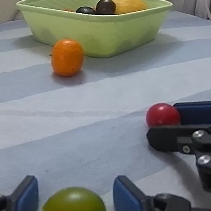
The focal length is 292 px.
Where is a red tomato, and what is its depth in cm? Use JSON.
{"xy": [161, 115], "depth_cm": 19.7}
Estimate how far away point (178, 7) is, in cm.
68.9
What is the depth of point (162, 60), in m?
0.325
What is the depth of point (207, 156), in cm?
13.9
